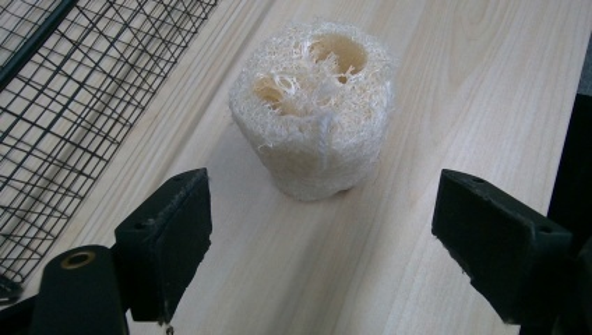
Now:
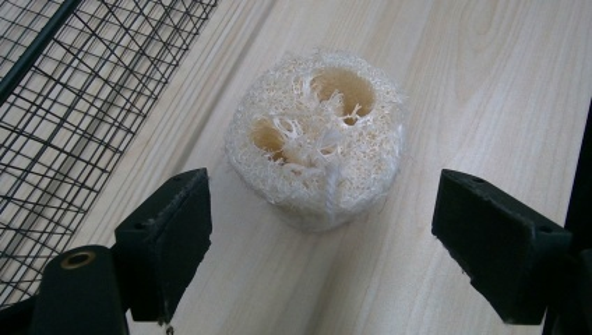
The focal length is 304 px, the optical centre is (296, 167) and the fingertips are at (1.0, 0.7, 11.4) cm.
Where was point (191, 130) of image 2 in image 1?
[187, 124]
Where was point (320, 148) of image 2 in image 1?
[316, 100]
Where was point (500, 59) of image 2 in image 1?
[492, 47]
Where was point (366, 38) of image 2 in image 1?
[365, 25]
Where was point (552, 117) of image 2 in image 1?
[540, 101]
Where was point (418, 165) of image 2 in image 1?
[411, 142]
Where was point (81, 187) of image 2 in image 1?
[79, 174]
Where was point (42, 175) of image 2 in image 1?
[42, 161]
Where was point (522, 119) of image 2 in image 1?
[512, 102]
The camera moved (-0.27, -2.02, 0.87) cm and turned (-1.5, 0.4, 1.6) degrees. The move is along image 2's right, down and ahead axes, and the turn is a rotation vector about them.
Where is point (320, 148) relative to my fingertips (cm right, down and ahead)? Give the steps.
In image 1: (316, 100)
Lens distortion: small
With the camera's turn undone = (316, 100) rotated by (1.5, -0.4, -1.6) degrees = (312, 91)
Disparity in y = 91 - 148 = -57 px
Pixels from centre = 91 - 167 = -76 px
Depth = (focal length · move down - pixels from centre · move ahead) / disparity = (304 · (-2.02) - (-76) · 0.87) / (-57) = (-614.08 - (-66.12)) / (-57) = -547.96 / (-57) = 9.6 cm
Right of the camera = (x - centre x) · depth / focal length = (320 - 296) · 9.6 / 304 = 0.8 cm
Down from the camera = (y - centre y) · depth / focal length = (148 - 167) · 9.6 / 304 = -0.6 cm
Offset = (right, down, depth) - fingertips = (0.8, -0.6, 9.6) - (1.0, 0.7, 11.4) = (-0.2, -1.3, -1.8) cm
If I closed now, would that point be between the fingertips? no
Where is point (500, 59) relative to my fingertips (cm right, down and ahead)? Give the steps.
In image 1: (492, 47)
Lens distortion: small
With the camera's turn undone = (492, 47) rotated by (1.5, -0.4, -1.6) degrees = (488, 33)
Disparity in y = 33 - 59 = -26 px
Pixels from centre = 33 - 167 = -134 px
Depth = (focal length · move down - pixels from centre · move ahead) / disparity = (304 · (-2.02) - (-134) · 0.87) / (-26) = (-614.08 - (-116.58)) / (-26) = -497.5 / (-26) = 19.1 cm
Right of the camera ≈ 13.0 cm
Down from the camera ≈ -6.9 cm
Offset = (right, down, depth) - fingertips = (13.0, -6.9, 19.1) - (1.0, 0.7, 11.4) = (12.0, -7.6, 7.7) cm
If I closed now, would that point be between the fingertips? no
